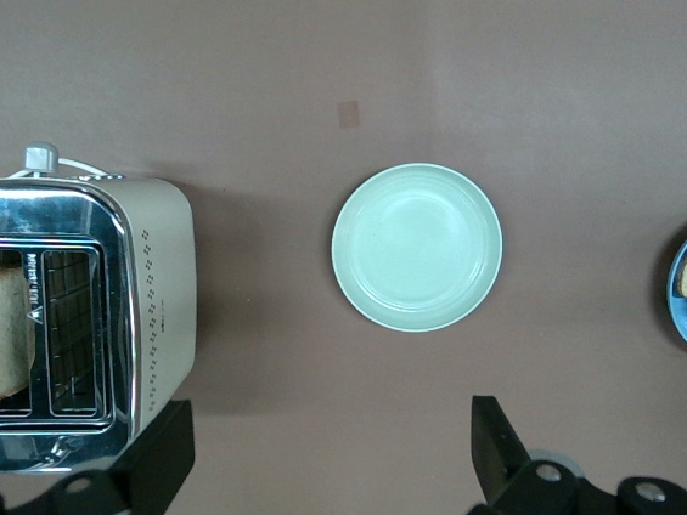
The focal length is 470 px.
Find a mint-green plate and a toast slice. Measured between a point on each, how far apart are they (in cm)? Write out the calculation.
Mint-green plate: pixel (416, 243), depth ≈ 56.3 cm
Toast slice: pixel (3, 329), depth ≈ 37.3 cm
Difference across the image ≈ 35.7 cm
Depth difference = 56.3 - 37.3 = 19.0 cm
Total distance = sqrt(difference across the image^2 + depth difference^2) = sqrt(35.7^2 + 19.0^2) = 40.4 cm
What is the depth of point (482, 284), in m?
0.562
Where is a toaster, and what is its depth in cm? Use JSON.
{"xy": [100, 241], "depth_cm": 36.9}
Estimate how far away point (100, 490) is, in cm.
10.1
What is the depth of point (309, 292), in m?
0.571
